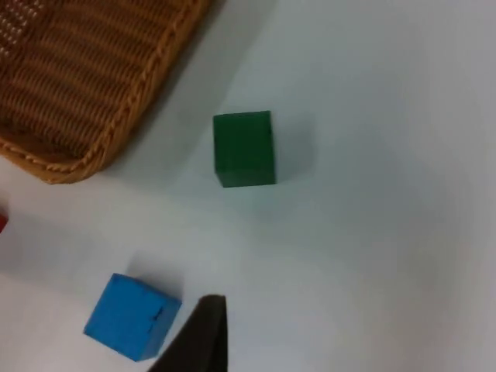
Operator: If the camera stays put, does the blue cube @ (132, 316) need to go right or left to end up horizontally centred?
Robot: Right
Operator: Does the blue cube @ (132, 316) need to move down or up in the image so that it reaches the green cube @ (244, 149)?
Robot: Up
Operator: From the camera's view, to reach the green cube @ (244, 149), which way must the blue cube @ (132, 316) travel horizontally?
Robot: Right
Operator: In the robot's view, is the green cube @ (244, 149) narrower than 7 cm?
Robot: Yes
